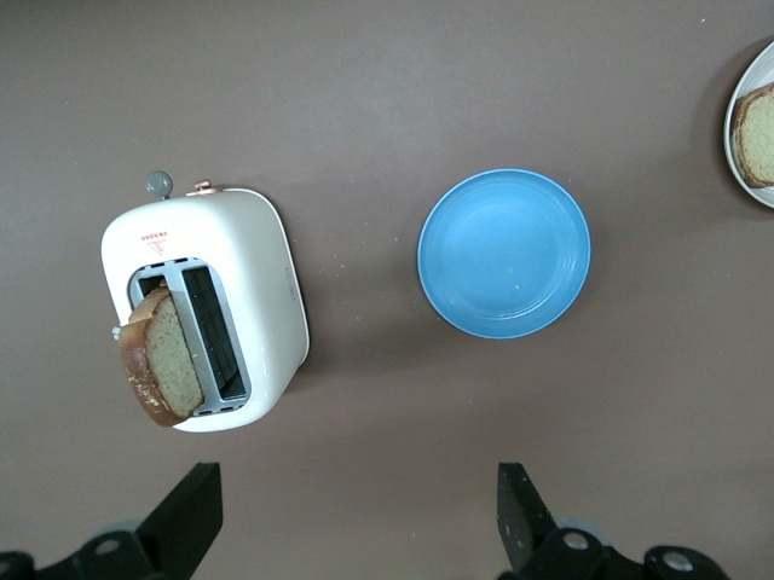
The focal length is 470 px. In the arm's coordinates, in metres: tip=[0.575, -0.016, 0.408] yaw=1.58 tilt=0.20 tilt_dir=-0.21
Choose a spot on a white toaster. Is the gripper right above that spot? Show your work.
White toaster: pixel (213, 307)
Where the gripper would land: (396, 251)
Gap right in the picture ≈ -0.177 m
Gap up in the picture ≈ -0.030 m
Picture right, in the arm's axes = (cos(yaw), sin(yaw)) = (cos(1.58), sin(1.58)) = (-0.009, 1.000)
Picture up, in the arm's axes = (-sin(yaw), cos(yaw)) = (-1.000, -0.009)
Move = gap right * picture right + gap up * picture up = -0.177 * (-0.009, 1.000) + (-0.030) * (-1.000, -0.009) = (0.032, -0.177) m
Target = tip + move = (0.575, -0.016) + (0.032, -0.177) = (0.607, -0.193) m
Distance to move = sqrt(0.032^2 + (-0.177)^2) = 0.180 m
Lined up (within 0.02 m)? 0.180 >= 0.02, so no
